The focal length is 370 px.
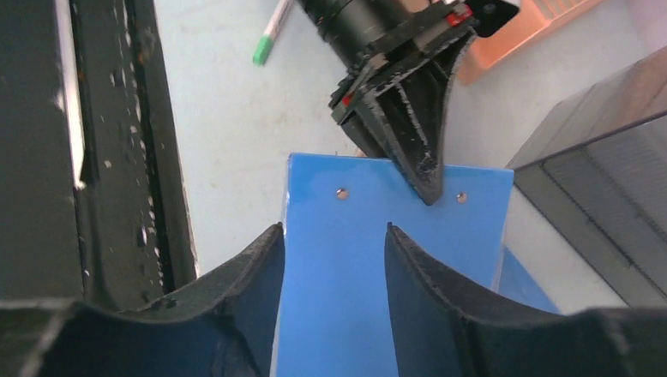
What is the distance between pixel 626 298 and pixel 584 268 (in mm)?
57

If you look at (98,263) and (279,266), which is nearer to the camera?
(279,266)

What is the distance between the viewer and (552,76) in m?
0.506

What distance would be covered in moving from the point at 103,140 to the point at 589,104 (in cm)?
50.2

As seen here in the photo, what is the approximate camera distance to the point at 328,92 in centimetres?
41.2

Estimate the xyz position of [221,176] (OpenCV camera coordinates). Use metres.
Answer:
(-0.108, -0.012, 0.360)

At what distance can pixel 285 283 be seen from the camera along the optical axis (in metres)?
0.235

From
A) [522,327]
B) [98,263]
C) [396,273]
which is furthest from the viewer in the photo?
[98,263]

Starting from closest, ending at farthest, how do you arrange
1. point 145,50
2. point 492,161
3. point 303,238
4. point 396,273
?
1. point 396,273
2. point 303,238
3. point 145,50
4. point 492,161

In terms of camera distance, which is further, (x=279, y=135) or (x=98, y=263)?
(x=279, y=135)

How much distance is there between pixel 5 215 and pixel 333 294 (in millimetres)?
281

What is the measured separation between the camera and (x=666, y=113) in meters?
0.268

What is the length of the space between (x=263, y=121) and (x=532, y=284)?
13.49 inches

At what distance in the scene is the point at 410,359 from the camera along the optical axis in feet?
0.324

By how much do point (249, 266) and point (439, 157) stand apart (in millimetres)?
174

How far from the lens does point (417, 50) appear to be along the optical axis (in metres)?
0.230

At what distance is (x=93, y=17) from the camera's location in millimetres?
364

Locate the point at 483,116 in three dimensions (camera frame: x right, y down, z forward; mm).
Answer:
(187, -89, 458)

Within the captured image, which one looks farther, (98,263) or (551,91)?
(551,91)

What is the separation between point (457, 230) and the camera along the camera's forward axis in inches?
9.85

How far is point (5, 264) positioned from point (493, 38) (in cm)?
54.0

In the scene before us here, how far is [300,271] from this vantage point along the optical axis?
23.6cm

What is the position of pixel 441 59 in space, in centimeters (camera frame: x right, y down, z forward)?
(7.2, -8.6, 24.5)
